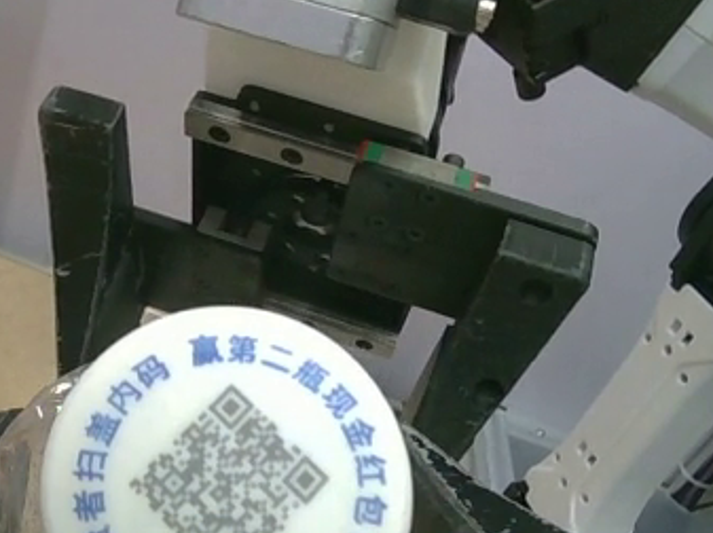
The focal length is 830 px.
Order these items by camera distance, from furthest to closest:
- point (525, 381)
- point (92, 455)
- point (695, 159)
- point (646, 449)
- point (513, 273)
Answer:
point (525, 381) → point (695, 159) → point (646, 449) → point (513, 273) → point (92, 455)

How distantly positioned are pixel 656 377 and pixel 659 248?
0.34 meters

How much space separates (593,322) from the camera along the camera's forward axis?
0.87 m

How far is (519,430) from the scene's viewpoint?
36.15 inches

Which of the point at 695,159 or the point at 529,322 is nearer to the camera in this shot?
the point at 529,322

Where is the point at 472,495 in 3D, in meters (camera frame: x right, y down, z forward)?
(0.015, 0.029, 0.106)

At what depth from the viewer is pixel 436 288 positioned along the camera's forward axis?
227 millimetres

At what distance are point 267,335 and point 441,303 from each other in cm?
13.7

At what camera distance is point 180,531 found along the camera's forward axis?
81mm

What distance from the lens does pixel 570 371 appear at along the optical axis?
35.65 inches

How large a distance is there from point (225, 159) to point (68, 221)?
0.156 ft

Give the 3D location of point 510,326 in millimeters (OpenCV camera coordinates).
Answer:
(37, 15, 209)

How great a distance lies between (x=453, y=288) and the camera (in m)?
0.23

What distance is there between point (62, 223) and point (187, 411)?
144 millimetres

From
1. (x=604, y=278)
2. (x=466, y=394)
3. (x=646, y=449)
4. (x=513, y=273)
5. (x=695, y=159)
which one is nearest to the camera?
(x=513, y=273)

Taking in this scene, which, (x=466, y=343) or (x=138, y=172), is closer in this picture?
(x=466, y=343)

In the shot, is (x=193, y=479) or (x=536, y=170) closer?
(x=193, y=479)

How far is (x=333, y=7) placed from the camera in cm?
16.0

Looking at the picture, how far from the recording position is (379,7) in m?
0.16

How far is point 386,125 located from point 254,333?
0.403ft

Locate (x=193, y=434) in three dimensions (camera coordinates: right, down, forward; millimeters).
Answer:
(-18, 18, 87)

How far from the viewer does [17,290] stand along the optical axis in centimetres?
75.8

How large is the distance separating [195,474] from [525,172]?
0.73 meters
